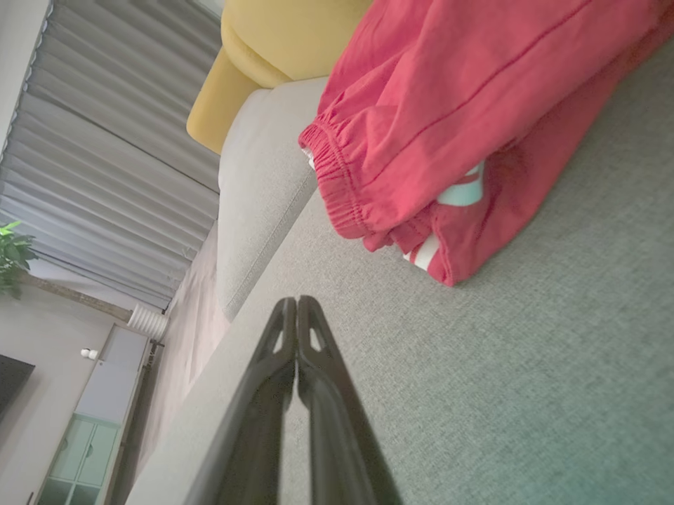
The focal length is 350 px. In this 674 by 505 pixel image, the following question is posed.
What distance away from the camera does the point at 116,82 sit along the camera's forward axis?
10.138 feet

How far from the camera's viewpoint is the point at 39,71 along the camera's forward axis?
2861 mm

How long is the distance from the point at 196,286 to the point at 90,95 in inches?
81.73

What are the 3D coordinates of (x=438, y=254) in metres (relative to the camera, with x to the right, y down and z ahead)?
(0.050, 0.001, 0.180)

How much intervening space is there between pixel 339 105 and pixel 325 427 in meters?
0.201

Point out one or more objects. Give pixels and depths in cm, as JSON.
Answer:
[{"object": "folded red cloth shorts", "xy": [460, 105], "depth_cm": 14.8}]

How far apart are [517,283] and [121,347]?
3.253 meters

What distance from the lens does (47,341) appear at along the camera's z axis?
263.8cm

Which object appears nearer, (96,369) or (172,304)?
(96,369)

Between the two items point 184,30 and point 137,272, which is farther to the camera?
point 137,272

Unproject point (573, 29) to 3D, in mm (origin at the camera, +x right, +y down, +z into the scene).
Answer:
(81, -77, 132)

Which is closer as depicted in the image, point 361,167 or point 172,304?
point 361,167

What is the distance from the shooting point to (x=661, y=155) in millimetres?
140

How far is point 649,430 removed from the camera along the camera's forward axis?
108 mm

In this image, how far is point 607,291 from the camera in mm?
133

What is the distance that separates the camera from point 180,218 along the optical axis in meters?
3.729

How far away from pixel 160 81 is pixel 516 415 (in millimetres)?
3920

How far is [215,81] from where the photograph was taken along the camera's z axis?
254.0 cm
